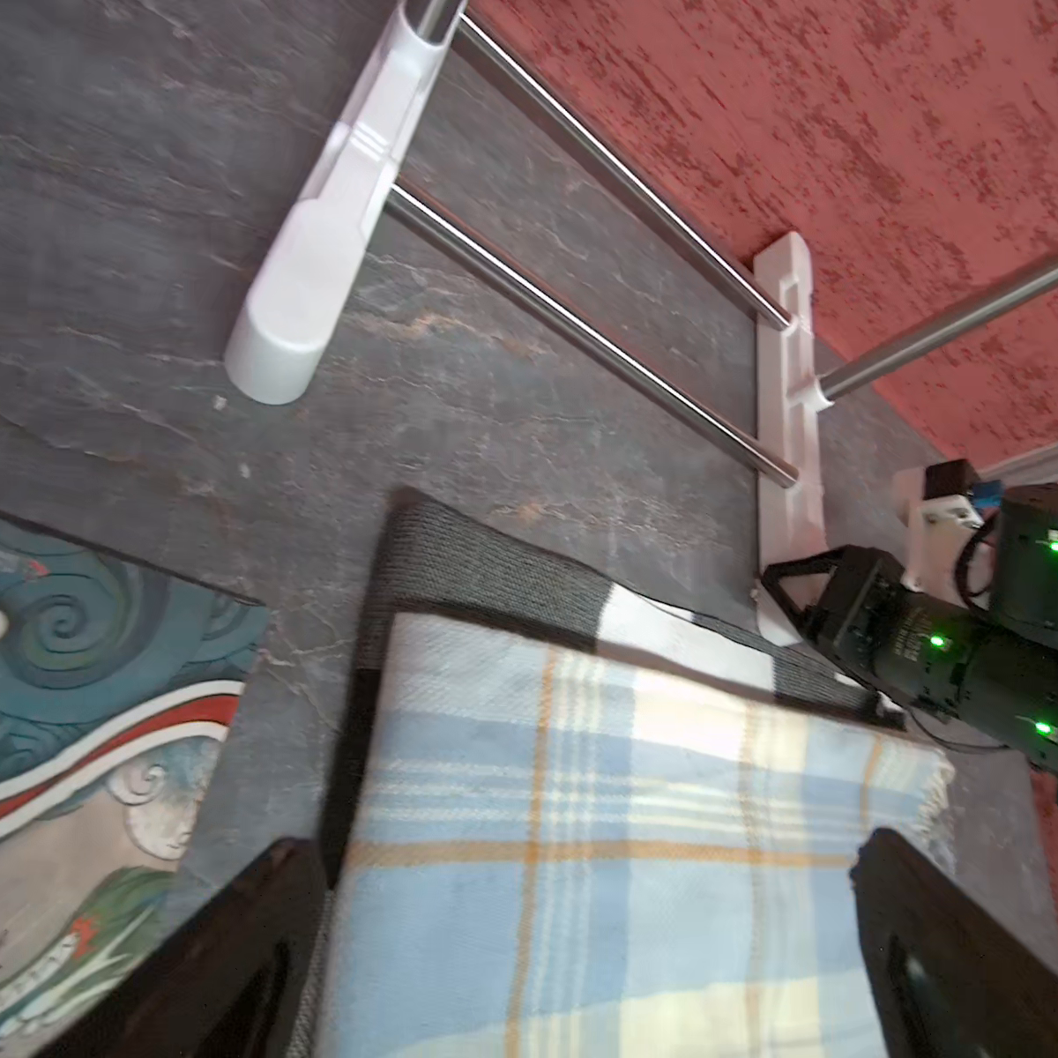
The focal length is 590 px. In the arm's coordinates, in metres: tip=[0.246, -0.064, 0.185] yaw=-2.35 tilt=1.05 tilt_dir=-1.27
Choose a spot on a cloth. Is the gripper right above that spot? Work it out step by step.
Cloth: at (612, 831)
Where the gripper would land: (288, 822)
Offset right in the image ≈ 0.136 m
Offset up in the image ≈ -0.006 m
Image right, in the arm's axes = (cos(yaw), sin(yaw)) = (cos(-2.35), sin(-2.35)) = (-0.703, -0.711)
Image up, in the arm's axes = (-sin(yaw), cos(yaw)) = (0.711, -0.703)
Move = offset right × image right + offset up × image up = 0.136 × (-0.703, -0.711) + (-0.006) × (0.711, -0.703) = (-0.100, -0.092) m
New position = tip + move = (0.246, -0.064) + (-0.100, -0.092) = (0.146, -0.156) m
Distance to move = √((-0.100)² + (-0.092)²) = 0.136 m
Lined up (within 0.02 m)? 0.136 ≥ 0.02, so no
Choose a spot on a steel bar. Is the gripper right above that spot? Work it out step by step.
Steel bar: at (447, 233)
Where the gripper would land: (288, 822)
Offset right in the image ≈ 0.032 m
Offset up in the image ≈ 0.290 m
Image right, in the arm's axes = (cos(yaw), sin(yaw)) = (cos(-2.35), sin(-2.35)) = (-0.703, -0.711)
Image up, in the arm's axes = (-sin(yaw), cos(yaw)) = (0.711, -0.703)
Move = offset right × image right + offset up × image up = 0.032 × (-0.703, -0.711) + 0.290 × (0.711, -0.703) = (0.184, -0.227) m
New position = tip + move = (0.246, -0.064) + (0.184, -0.227) = (0.430, -0.291) m
Distance to move = √(0.184² + (-0.227)²) = 0.292 m
Lined up (within 0.02 m)? 0.292 ≥ 0.02, so no
